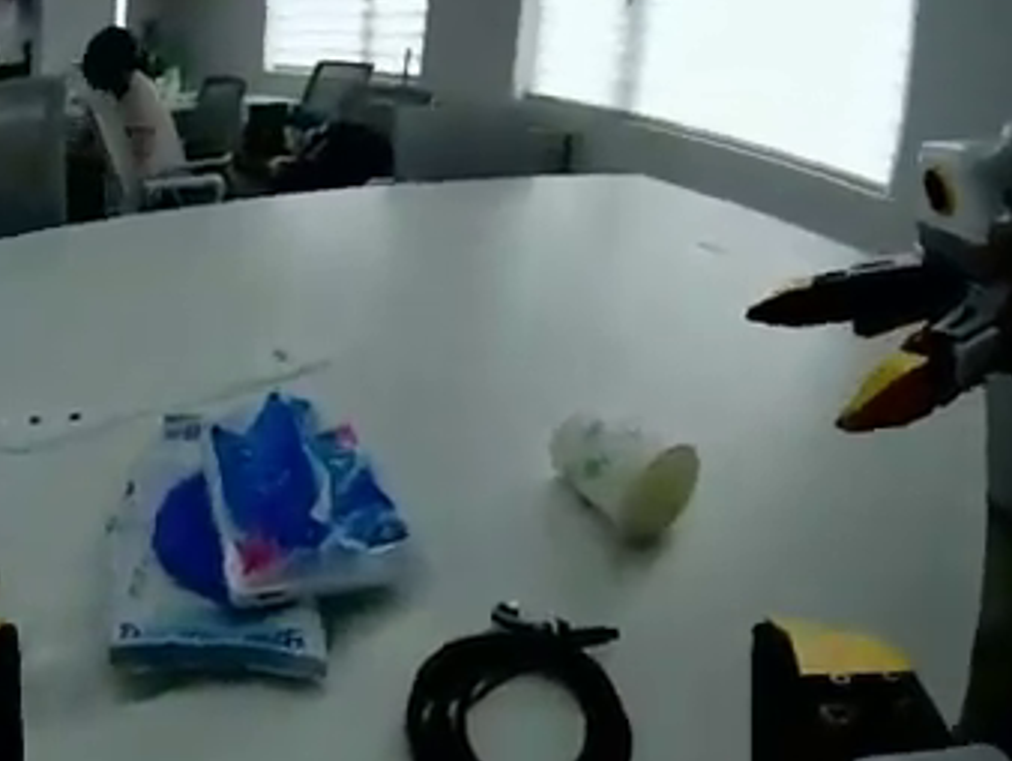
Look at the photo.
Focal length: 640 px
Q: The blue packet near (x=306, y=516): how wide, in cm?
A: Looks like 9.9 cm.
